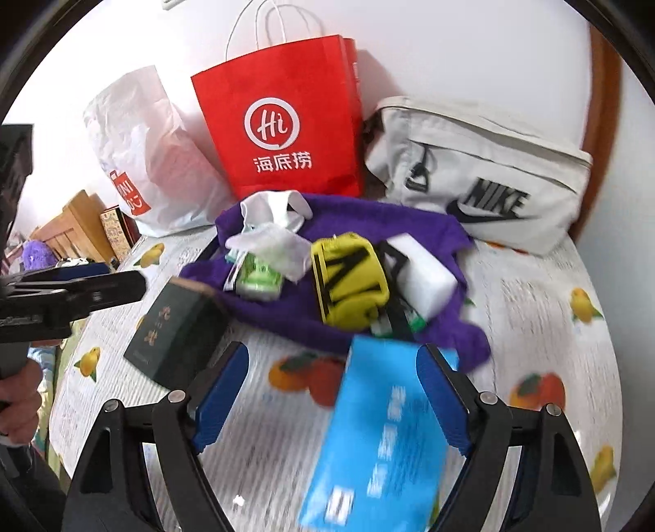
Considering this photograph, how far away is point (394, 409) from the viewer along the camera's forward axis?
0.502ft

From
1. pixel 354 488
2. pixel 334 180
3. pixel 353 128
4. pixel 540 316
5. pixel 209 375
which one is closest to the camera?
pixel 209 375

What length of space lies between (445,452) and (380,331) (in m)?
0.133

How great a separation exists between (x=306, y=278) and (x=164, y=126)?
1.131 ft

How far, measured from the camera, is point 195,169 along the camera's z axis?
0.361 m

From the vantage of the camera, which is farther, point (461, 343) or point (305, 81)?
point (305, 81)

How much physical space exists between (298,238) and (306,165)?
11.7 centimetres

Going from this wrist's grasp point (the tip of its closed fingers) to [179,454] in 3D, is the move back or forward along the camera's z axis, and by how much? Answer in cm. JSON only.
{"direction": "back", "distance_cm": 8.4}

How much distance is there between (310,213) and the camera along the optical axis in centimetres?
38.4

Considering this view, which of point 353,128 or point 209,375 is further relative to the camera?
point 353,128

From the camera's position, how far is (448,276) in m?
0.217

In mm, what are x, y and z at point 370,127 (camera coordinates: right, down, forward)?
(60, -241, 350)

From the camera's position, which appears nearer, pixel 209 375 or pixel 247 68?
pixel 209 375

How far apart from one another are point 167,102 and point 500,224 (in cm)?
54.0

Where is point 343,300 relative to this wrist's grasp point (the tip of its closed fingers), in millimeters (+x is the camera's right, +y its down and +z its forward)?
(10, -14, 122)

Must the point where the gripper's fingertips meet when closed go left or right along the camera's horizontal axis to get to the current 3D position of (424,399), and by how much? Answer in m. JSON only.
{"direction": "right", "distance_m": 0.064}

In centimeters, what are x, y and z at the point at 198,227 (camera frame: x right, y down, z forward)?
(-26.2, -9.9, 43.7)

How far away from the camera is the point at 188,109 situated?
1.234 feet

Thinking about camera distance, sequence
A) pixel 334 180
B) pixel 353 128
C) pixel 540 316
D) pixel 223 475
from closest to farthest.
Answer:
pixel 223 475 → pixel 540 316 → pixel 353 128 → pixel 334 180

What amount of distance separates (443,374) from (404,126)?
0.304 meters

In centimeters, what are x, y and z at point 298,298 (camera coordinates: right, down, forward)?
(-4.0, 2.4, 29.6)

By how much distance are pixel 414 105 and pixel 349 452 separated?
0.356 m

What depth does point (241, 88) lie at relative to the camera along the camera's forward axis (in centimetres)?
26.2

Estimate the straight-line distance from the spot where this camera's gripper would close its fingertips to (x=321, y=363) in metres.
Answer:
0.126

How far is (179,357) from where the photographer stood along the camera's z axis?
0.209 metres

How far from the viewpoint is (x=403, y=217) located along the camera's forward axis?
0.338m

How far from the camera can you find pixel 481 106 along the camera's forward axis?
252mm
